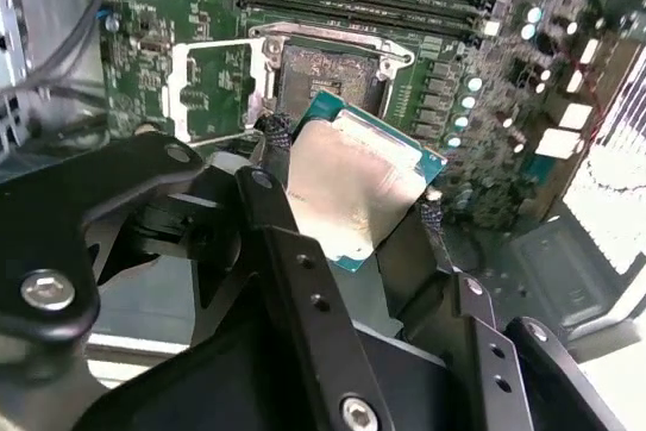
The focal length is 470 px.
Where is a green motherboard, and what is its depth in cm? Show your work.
Pixel: (444, 36)
Edges: (106, 82), (560, 82)
Size in the image = 560 - 106 = 454 px
Physical size ~ 29.2 cm
Depth = focal length * physical size / size in the image = 470 * 29.2 / 454 = 30.2 cm
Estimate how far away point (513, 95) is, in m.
0.30
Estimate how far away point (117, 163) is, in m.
0.09
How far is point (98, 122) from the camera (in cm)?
33.2
